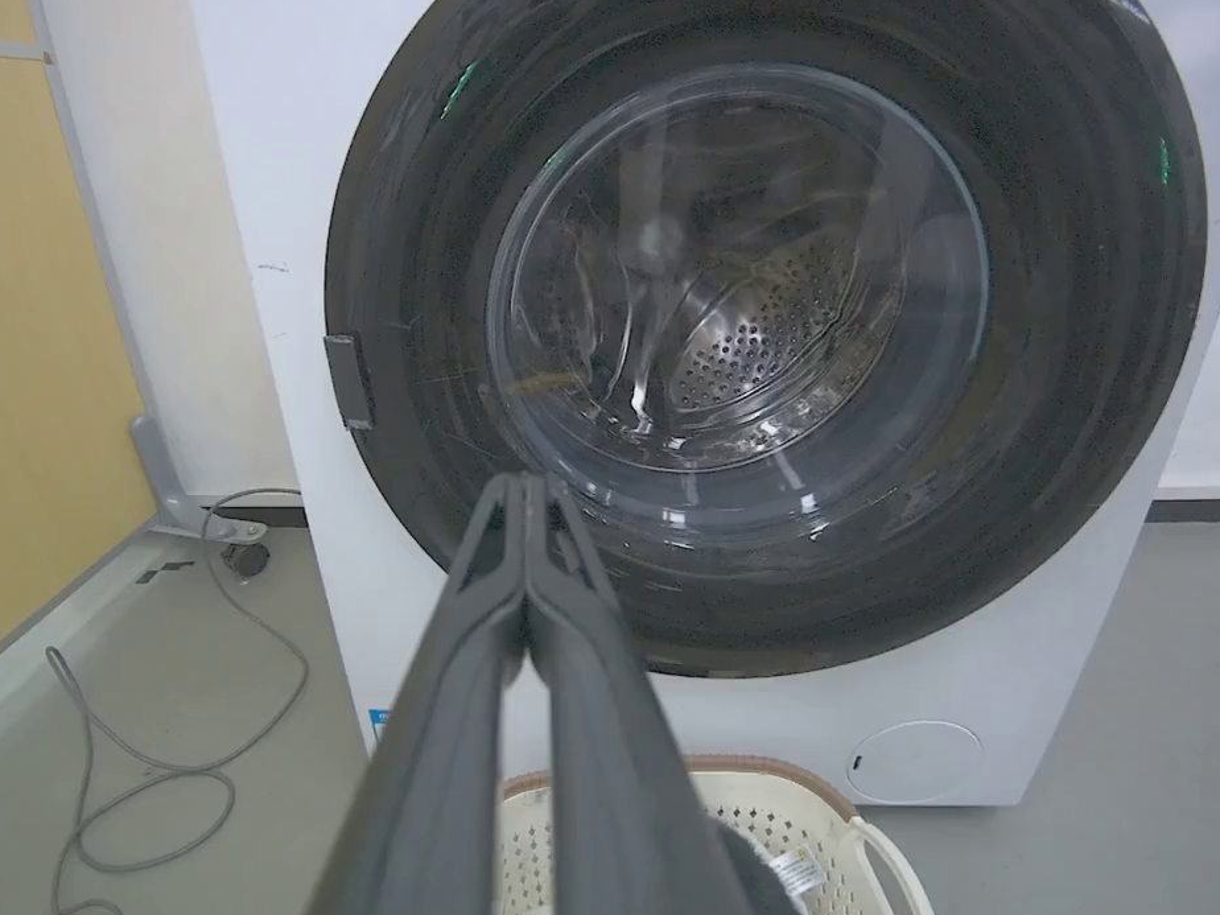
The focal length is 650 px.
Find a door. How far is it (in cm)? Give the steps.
Location: (1075, 388)
Endpoints: (330, 336), (1190, 336)
Size in pixels = 1190 − 330 = 860 px
Physical size ≈ 48.9 cm
Distance = focal length × physical size / size in pixels = 650 × 48.9 / 860 = 37.0 cm
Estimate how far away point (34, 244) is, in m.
0.85
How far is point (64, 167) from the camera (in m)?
0.89
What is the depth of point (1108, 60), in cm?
28.5
